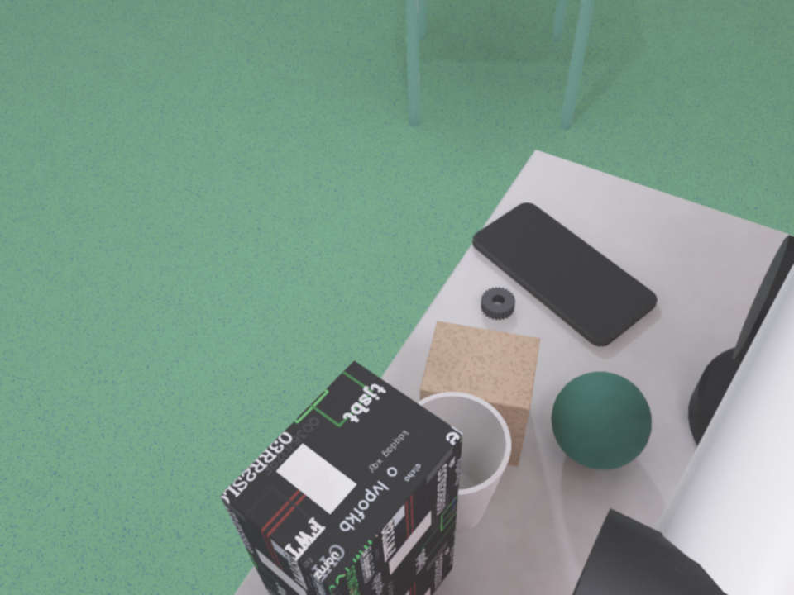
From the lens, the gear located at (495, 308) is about 623 mm away.
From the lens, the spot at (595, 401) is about 504 mm away.
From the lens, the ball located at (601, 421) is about 499 mm away.
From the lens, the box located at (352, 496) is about 343 mm away.
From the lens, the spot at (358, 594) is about 354 mm away.
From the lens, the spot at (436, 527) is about 411 mm away.
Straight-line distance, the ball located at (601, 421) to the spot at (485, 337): 92 mm.
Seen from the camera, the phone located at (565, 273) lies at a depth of 646 mm.
